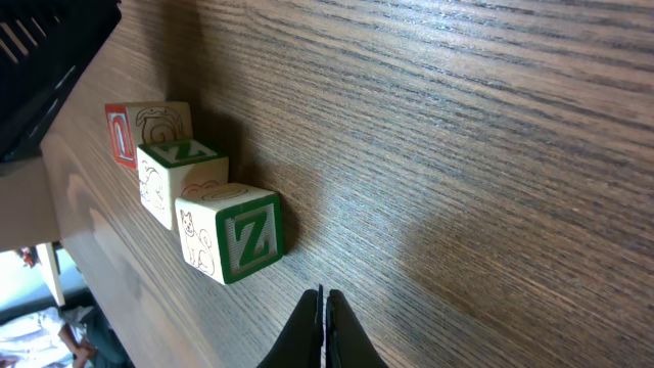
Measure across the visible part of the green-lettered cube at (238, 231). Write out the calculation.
Real size ≈ 4.1 cm
Edge pixels: (181, 243), (280, 223)
Apparent size = sqrt((280 - 181)^2 + (243 - 223)^2) = 101 px
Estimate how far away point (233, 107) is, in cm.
14.3
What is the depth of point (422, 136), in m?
0.089
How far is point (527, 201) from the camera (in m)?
0.076
